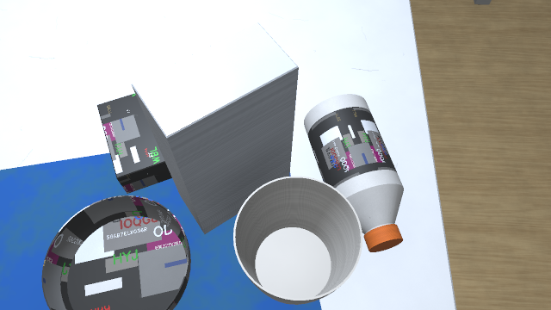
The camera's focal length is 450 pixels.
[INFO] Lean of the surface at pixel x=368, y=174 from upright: 86 deg
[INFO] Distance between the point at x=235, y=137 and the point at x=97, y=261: 7.5 inches
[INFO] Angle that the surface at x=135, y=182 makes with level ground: 90 deg
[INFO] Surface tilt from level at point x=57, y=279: 78 deg
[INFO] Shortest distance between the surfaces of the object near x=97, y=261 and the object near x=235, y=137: 0.6 inches
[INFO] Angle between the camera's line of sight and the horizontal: 61 deg
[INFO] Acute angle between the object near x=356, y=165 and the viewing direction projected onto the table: 16 deg
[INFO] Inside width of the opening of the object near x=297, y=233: 3.6 inches
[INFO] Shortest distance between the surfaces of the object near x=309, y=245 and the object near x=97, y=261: 1.8 inches
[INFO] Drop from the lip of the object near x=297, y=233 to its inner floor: 3.1 inches
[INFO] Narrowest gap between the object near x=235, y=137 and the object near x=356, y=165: 1.0 inches
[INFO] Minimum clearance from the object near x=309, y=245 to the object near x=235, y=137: 0.9 inches
